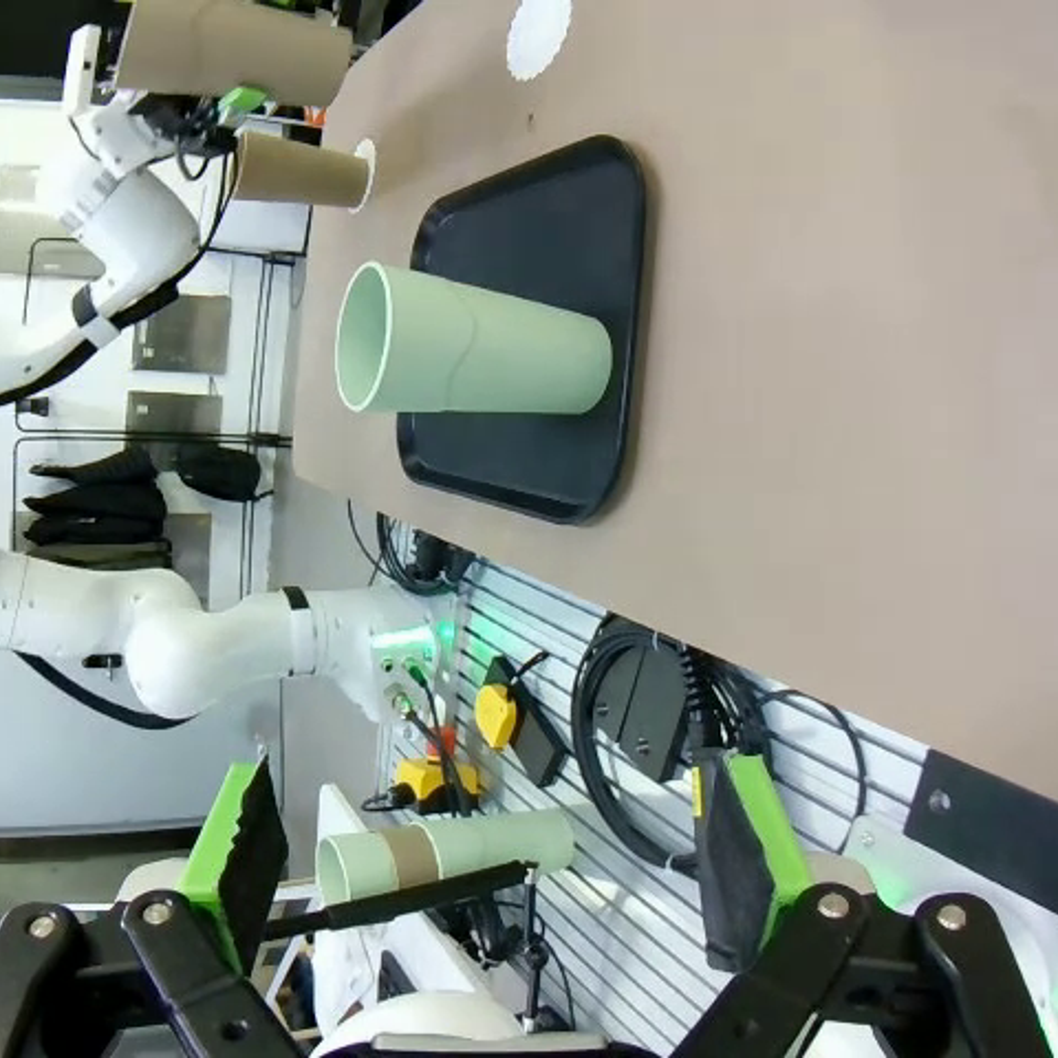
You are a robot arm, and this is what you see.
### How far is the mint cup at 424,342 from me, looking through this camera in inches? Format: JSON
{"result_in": 16.5}

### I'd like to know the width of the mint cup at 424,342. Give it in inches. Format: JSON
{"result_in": 2.9}

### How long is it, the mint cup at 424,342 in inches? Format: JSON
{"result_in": 6.8}

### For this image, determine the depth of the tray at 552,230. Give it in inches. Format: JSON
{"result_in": 21.6}

